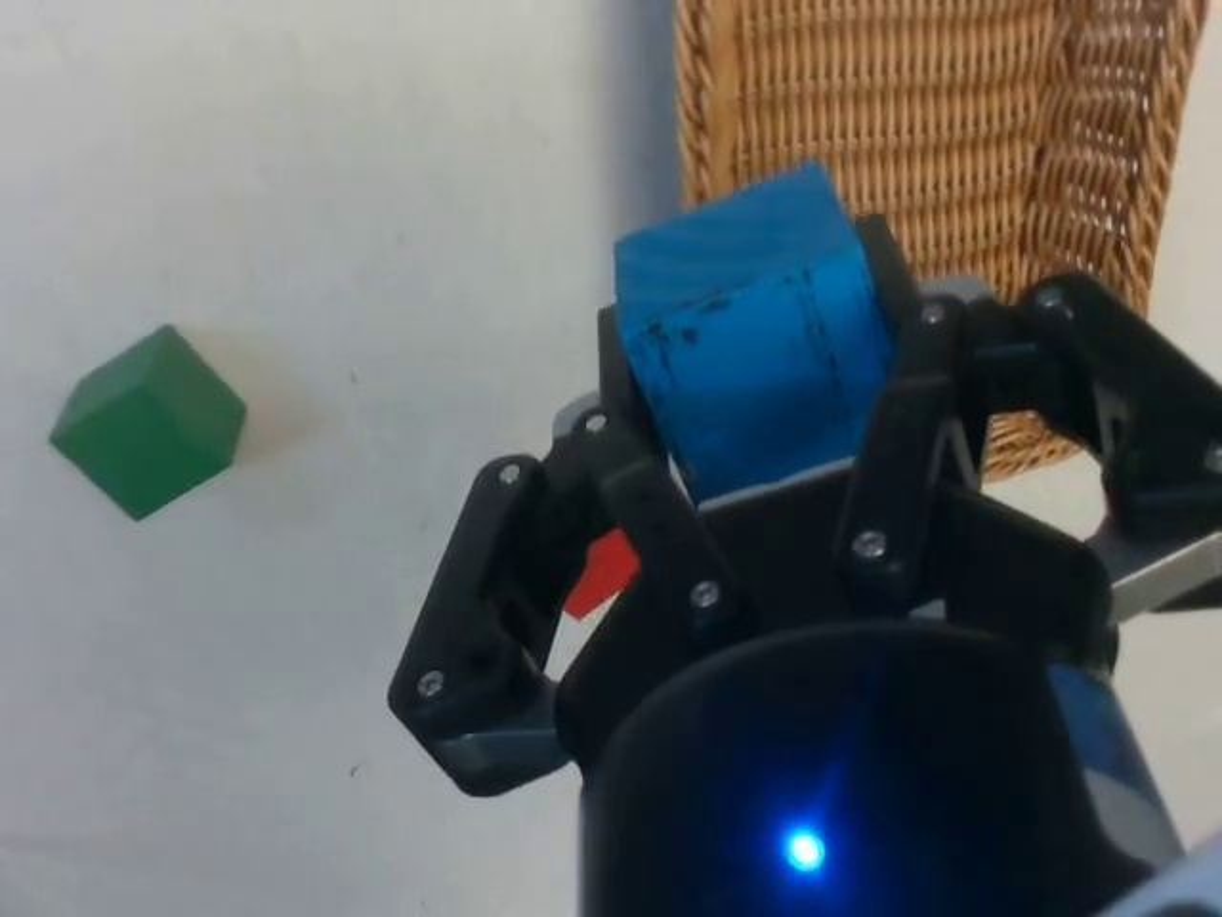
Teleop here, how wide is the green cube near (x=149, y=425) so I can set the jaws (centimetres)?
I'd estimate 6.6 cm.
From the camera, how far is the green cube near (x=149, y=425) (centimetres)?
Somewhere near 46.2 cm.
